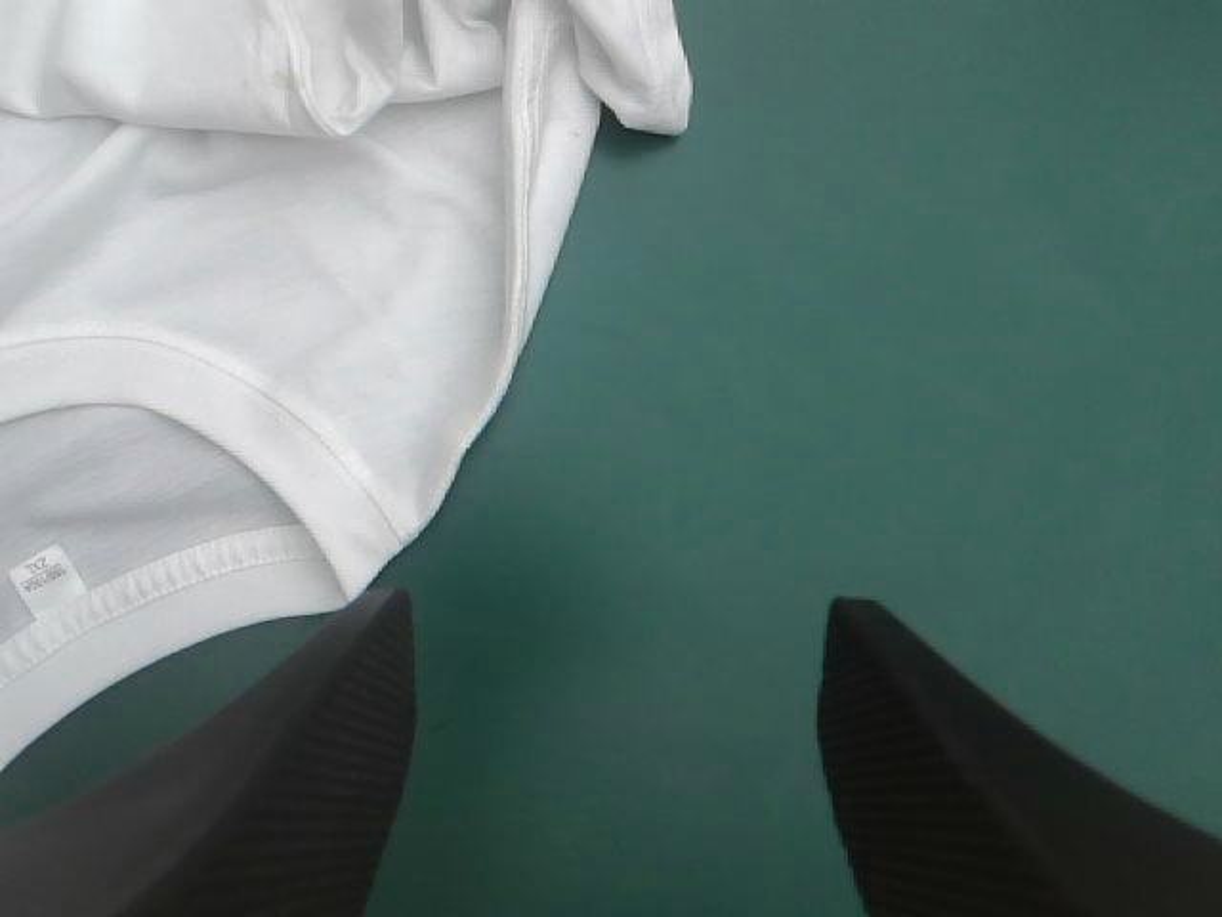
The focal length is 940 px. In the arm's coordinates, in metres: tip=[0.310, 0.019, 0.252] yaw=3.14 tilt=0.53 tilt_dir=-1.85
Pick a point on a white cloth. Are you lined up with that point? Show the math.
White cloth: at (287, 211)
Spot straight below the gripper: (523, 596)
Offset right in the picture ≈ -0.075 m
Offset up in the picture ≈ 0.115 m
Picture right, in the arm's axes = (cos(yaw), sin(yaw)) = (cos(3.14), sin(3.14)) = (-1.000, 0.002)
Picture up, in the arm's axes = (-sin(yaw), cos(yaw)) = (-0.002, -1.000)
Move = offset right × picture right + offset up × picture up = -0.075 × (-1.000, 0.002) + 0.115 × (-0.002, -1.000) = (0.075, -0.115) m
Target = tip + move = (0.310, 0.019) + (0.075, -0.115) = (0.385, -0.096) m
Distance to move = √(0.075² + (-0.115)²) = 0.137 m
Lined up (within 0.02 m)? 0.137 ≥ 0.02, so no
